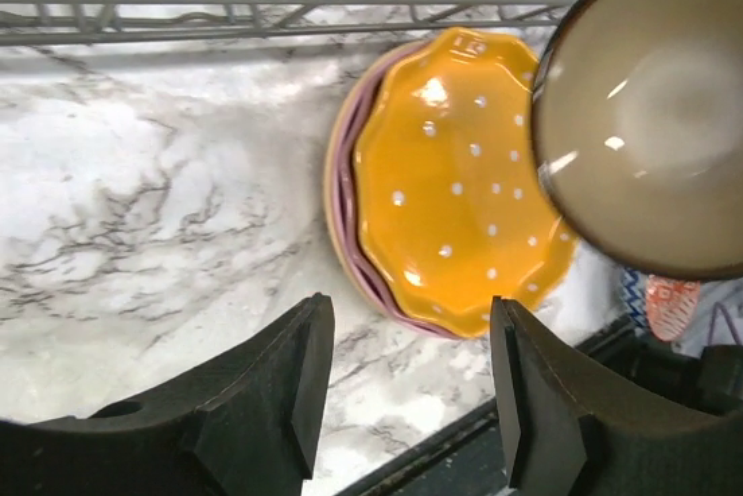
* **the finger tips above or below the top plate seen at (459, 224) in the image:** below
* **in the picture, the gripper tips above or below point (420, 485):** above
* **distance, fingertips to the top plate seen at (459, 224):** 0.203 m
